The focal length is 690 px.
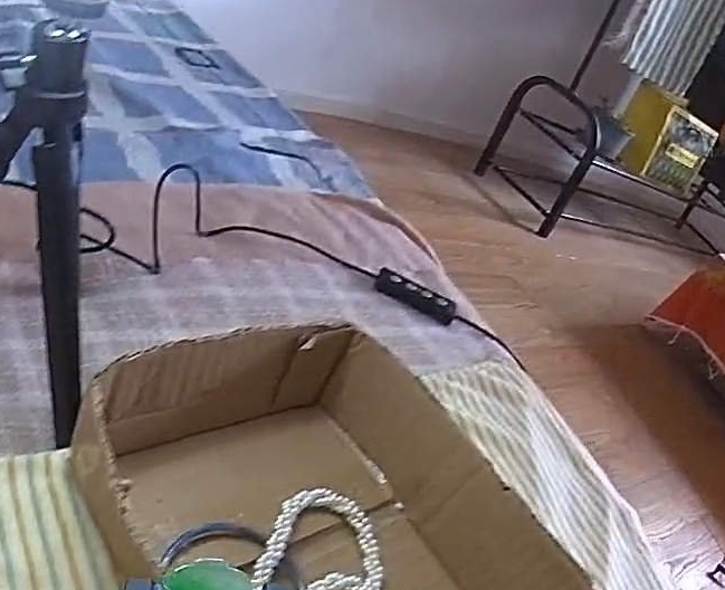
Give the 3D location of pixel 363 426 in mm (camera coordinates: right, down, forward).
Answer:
(1, 73, 383)

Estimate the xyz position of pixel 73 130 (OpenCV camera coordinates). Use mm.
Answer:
(-123, -77, 281)

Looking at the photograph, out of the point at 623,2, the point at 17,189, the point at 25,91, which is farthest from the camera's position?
the point at 623,2

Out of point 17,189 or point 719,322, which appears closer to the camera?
point 17,189

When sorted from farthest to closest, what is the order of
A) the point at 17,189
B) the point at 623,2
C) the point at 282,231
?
the point at 623,2
the point at 282,231
the point at 17,189

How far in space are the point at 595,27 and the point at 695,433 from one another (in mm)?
1461

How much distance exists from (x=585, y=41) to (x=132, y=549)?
7.962ft

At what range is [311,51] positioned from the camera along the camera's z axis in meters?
1.83

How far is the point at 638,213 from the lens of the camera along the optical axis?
273.9cm

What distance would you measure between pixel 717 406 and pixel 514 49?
1.24 m

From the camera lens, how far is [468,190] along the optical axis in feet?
6.36

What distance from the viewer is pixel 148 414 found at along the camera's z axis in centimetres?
31.3

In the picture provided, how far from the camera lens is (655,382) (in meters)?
1.51

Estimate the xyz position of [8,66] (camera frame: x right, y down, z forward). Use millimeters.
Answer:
(-397, -290, 712)

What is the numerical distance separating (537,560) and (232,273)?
11.36 inches

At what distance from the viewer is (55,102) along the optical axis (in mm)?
263

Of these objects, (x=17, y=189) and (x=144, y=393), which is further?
(x=17, y=189)

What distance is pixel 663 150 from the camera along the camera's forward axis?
2.08m

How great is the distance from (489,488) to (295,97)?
1.72 metres

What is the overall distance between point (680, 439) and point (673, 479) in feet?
0.55

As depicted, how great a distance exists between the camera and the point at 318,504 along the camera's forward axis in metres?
0.33

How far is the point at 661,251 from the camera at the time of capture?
248.8 centimetres

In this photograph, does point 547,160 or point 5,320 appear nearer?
point 5,320
